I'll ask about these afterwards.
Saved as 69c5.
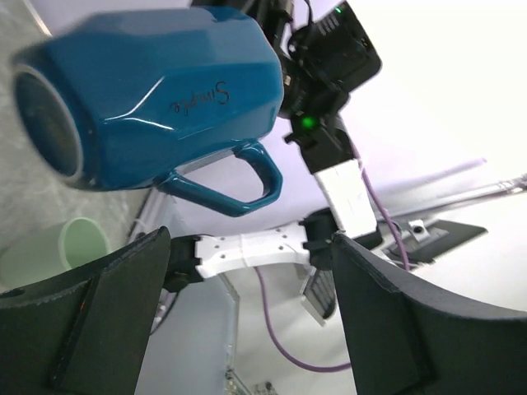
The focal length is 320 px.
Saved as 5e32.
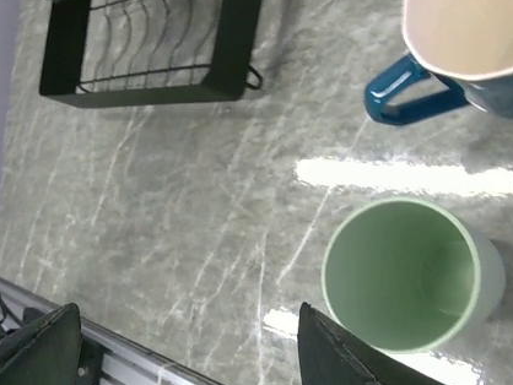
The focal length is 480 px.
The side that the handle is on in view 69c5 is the left.
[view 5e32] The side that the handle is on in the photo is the right.
